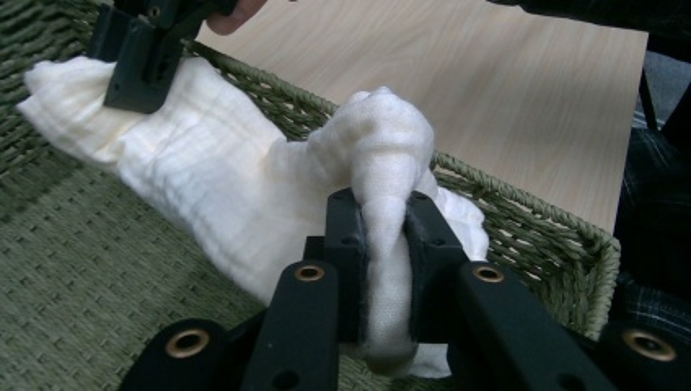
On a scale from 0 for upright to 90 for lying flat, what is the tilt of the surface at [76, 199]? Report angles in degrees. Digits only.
89
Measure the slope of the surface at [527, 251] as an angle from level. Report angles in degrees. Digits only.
89
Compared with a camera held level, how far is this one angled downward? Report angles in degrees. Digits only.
58
